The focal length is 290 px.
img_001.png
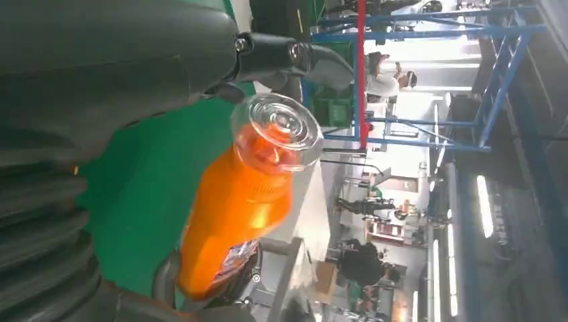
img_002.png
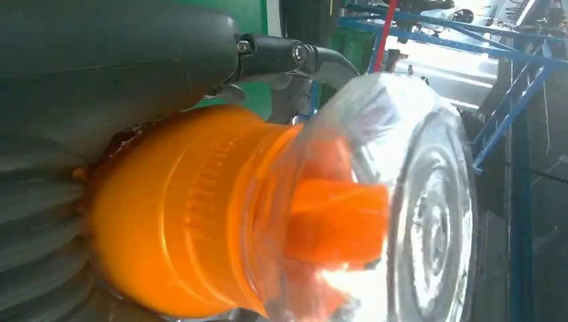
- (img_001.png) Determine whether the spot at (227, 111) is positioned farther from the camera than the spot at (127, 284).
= Yep.
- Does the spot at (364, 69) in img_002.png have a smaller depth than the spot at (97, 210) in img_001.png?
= Nope.
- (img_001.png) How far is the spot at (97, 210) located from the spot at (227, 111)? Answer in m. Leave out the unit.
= 0.401
